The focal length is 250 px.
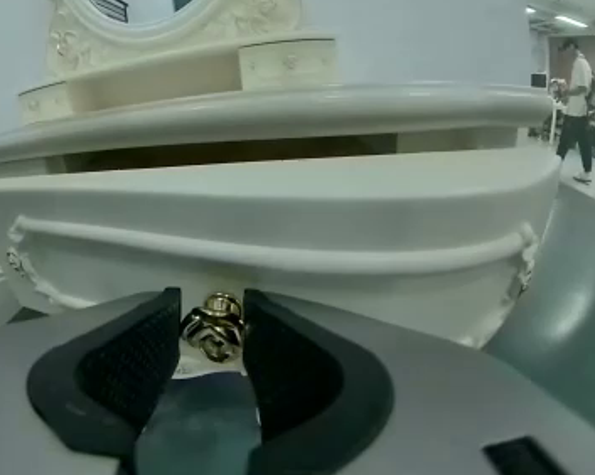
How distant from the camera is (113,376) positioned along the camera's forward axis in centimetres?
6.2

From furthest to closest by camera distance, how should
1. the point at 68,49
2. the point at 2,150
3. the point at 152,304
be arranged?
the point at 68,49 > the point at 2,150 > the point at 152,304

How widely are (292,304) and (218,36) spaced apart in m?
0.528

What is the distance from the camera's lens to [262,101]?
0.127m

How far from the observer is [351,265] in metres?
0.100

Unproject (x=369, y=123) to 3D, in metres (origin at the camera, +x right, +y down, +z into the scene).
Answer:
(0.044, -0.062, 0.140)

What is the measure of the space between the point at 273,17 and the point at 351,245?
19.97 inches

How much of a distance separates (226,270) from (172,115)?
0.100 metres

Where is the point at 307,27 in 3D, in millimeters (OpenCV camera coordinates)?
(49, -405, 409)

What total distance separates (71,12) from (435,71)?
86.6 centimetres

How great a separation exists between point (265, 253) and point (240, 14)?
1.699 ft

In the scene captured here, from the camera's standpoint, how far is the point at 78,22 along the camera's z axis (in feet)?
0.940

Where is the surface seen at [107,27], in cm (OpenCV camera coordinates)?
(-38.5, -44.2, 31.3)

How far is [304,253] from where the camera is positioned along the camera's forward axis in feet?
0.330

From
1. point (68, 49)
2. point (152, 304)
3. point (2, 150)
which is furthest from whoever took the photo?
point (68, 49)

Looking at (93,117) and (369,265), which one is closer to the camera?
(369,265)

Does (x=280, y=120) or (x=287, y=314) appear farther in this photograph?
(x=280, y=120)

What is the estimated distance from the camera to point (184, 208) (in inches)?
3.58

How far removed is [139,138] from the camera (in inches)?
5.30

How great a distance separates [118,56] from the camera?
0.359m

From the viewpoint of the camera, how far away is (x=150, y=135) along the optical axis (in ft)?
0.438

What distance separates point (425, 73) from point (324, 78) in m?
0.294

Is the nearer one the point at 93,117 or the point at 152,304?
the point at 152,304
